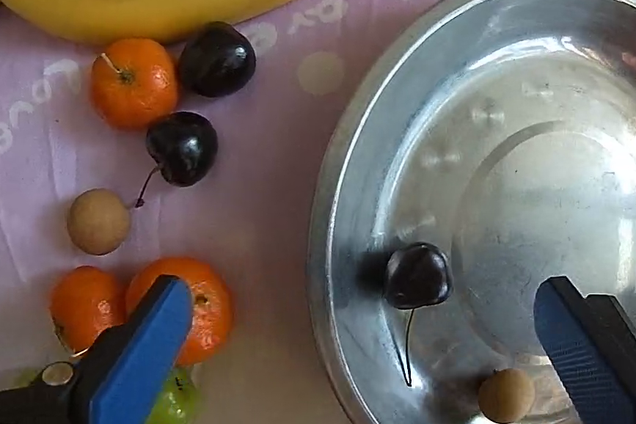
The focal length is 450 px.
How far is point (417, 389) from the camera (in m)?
0.169
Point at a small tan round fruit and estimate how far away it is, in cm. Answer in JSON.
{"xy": [506, 396], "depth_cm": 16.1}
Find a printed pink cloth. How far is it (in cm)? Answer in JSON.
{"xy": [290, 107], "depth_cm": 17.7}
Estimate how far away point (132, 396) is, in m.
0.073
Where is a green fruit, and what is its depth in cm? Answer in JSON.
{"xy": [169, 408], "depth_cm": 13.8}
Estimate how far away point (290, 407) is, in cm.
16.3
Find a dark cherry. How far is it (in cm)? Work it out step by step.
Position in the image: (418, 276)
Opposite edges: (383, 283), (448, 269)
Apparent size = √((448 − 383)² + (283 − 269)²) = 66 px
Actual size ≈ 2.5 cm
Distance = focal length × actual size / apparent size = 450 × 2.5 / 66 = 17.0 cm
